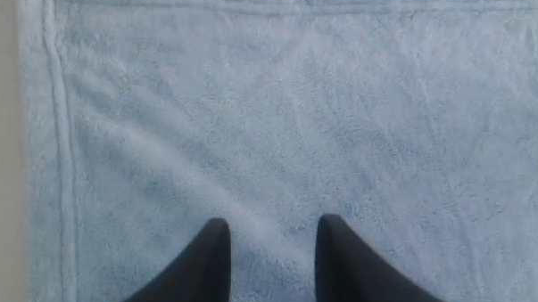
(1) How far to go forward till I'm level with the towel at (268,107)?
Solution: 6.7 inches.
